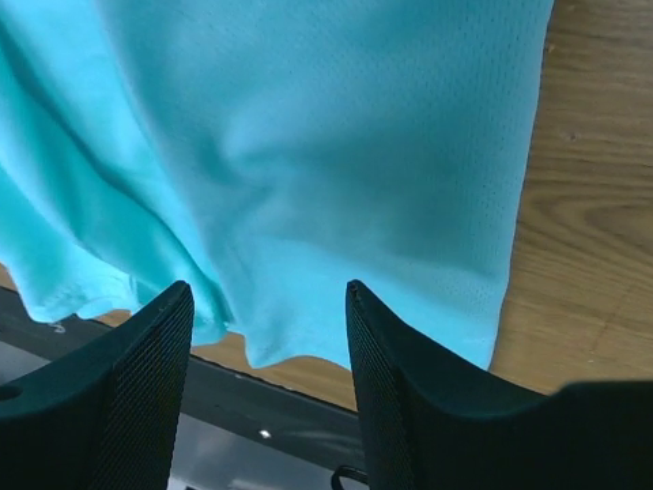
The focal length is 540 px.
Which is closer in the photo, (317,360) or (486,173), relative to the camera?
(486,173)

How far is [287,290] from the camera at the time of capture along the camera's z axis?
0.190m

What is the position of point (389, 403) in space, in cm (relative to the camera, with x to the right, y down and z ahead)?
(1.0, 2.5, 8.8)

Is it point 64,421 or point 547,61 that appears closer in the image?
point 64,421

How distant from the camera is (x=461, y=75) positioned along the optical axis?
103mm

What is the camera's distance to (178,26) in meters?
0.110

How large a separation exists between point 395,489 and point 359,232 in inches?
3.10

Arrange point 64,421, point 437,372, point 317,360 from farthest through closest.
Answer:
1. point 317,360
2. point 437,372
3. point 64,421

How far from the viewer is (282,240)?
0.547ft

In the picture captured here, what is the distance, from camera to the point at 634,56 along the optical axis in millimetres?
96

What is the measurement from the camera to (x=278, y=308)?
20.1cm

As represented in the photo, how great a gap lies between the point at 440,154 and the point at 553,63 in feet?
0.097

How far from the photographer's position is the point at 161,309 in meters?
0.118

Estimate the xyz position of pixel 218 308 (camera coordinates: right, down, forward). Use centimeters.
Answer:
(-4.5, 2.6, 21.8)

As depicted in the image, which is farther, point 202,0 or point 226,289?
point 226,289

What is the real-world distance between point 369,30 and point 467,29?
0.70 inches

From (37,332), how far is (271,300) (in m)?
0.286

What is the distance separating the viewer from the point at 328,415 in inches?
12.25

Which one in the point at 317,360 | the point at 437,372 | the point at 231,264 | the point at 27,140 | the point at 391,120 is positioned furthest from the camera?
the point at 317,360

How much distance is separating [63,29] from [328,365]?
18.1 centimetres

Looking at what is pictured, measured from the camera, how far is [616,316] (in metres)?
0.155

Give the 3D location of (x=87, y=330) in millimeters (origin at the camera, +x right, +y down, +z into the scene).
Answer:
(-158, 56, 345)

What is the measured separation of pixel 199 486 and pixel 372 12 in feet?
2.444
